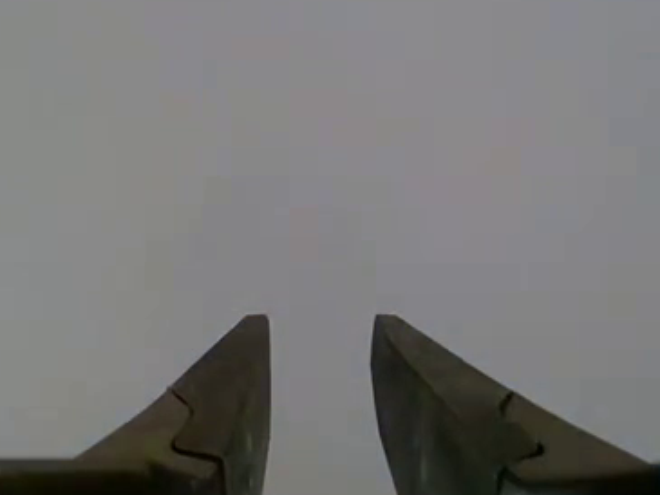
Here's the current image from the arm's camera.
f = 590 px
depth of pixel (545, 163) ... 27.6 cm
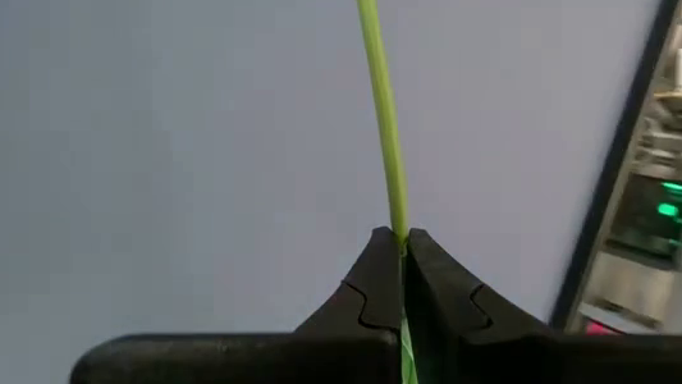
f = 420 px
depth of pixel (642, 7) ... 43.8 cm
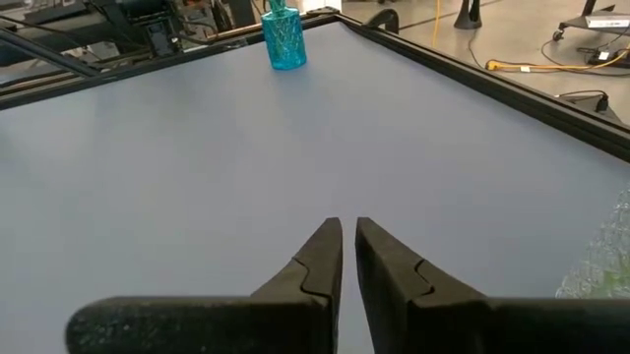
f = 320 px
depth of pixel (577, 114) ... 29.5 cm
